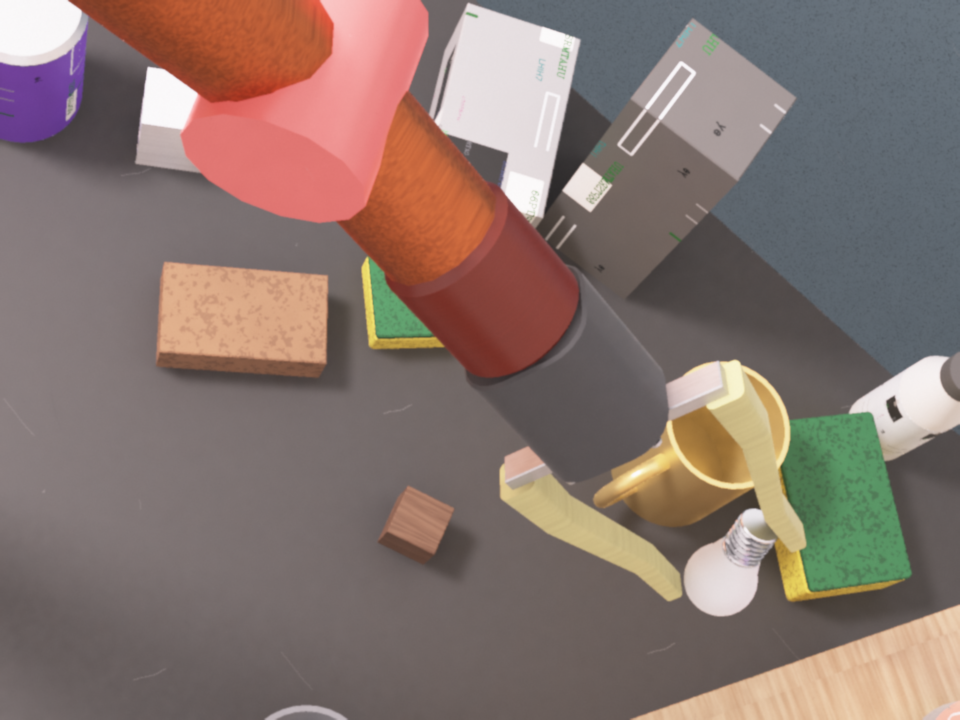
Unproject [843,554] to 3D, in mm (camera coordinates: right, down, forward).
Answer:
(225, 121, 1064)

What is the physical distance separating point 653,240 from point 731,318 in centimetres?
12.2

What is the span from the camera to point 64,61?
3.189ft

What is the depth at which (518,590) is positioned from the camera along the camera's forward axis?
3.426 ft

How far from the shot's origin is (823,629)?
1.087m

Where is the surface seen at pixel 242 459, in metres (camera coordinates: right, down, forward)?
(-0.142, 0.060, 1.026)

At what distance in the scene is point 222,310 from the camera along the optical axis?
102.1 centimetres

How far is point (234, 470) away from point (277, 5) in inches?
23.10

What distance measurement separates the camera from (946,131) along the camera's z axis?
1383 millimetres

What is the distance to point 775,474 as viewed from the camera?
63.0 centimetres

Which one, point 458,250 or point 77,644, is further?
point 77,644

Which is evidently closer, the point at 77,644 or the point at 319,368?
the point at 77,644

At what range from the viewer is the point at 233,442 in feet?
3.374

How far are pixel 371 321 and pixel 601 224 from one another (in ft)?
0.508

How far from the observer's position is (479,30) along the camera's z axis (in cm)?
108.3

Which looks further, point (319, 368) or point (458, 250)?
point (319, 368)

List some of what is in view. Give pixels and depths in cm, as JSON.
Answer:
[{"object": "sponge", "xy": [840, 509], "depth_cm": 107.3}, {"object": "cube", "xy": [416, 525], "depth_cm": 100.8}]

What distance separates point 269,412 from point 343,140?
569 mm
